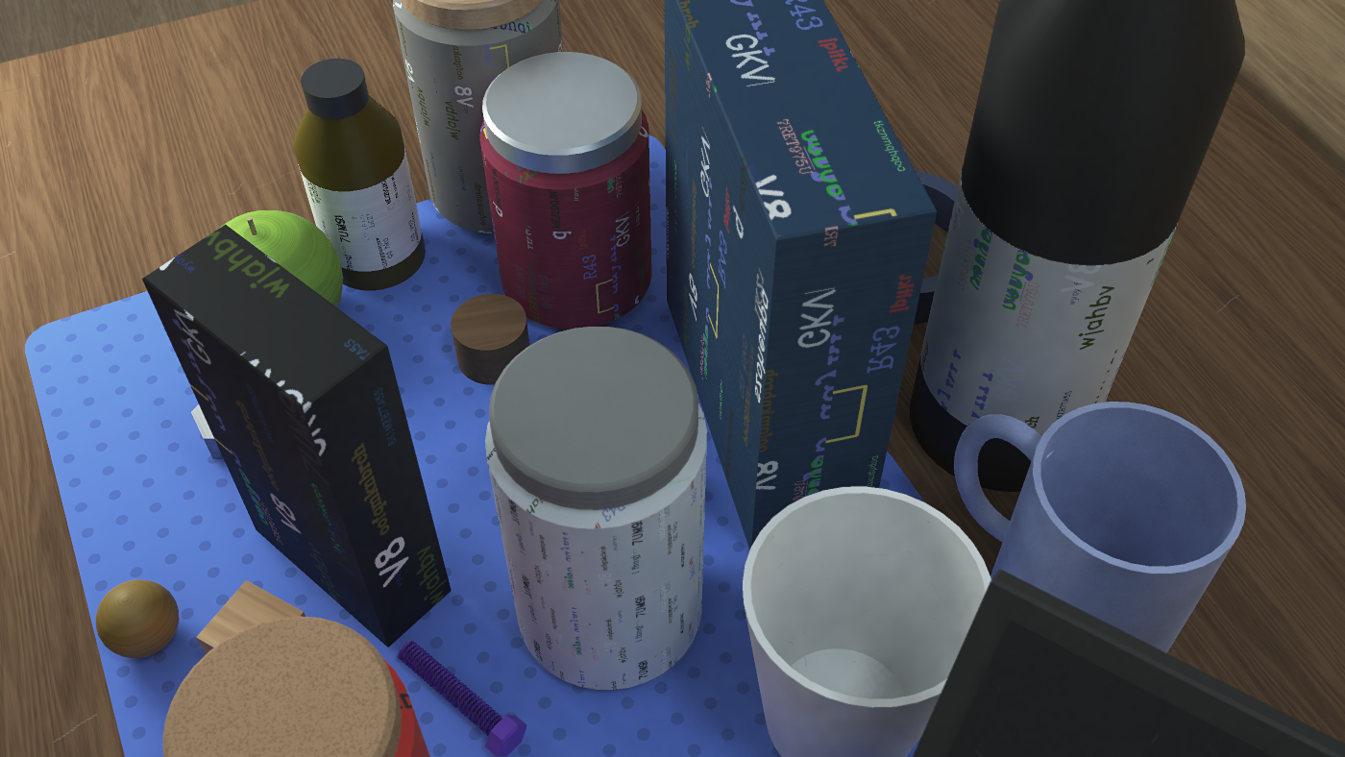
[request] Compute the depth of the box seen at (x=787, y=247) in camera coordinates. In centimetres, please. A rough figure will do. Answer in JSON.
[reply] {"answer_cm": 46}
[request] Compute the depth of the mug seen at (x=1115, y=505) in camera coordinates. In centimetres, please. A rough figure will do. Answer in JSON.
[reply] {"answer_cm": 58}
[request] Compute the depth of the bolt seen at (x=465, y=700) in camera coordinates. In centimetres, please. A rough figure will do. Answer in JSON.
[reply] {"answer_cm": 55}
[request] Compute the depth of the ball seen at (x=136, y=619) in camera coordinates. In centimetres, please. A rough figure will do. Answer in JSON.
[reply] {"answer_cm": 56}
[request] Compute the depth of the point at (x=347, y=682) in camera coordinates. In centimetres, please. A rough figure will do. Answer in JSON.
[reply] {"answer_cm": 42}
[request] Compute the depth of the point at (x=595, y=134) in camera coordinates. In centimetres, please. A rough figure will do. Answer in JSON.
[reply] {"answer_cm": 61}
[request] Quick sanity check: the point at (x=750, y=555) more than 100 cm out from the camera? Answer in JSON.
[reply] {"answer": false}
